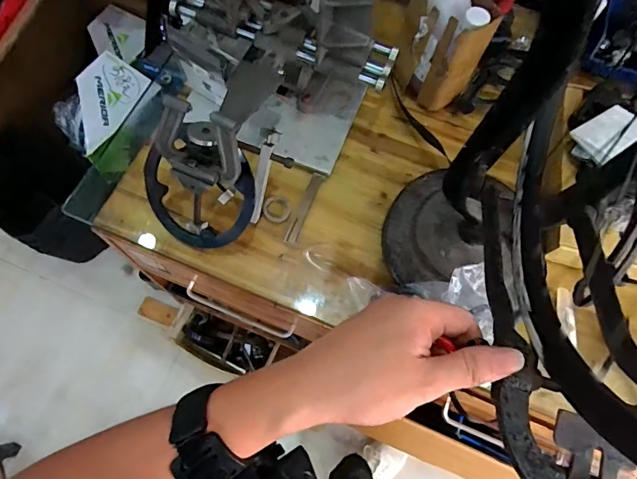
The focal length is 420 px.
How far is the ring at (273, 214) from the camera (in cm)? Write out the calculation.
Edges: (262, 210), (290, 210)
Actual size: about 4.6 cm
Size in the image = 290 - 262 = 28 px
Distance from the camera = focal length * actual size / size in the image = 420 * 4.6 / 28 = 69.0 cm
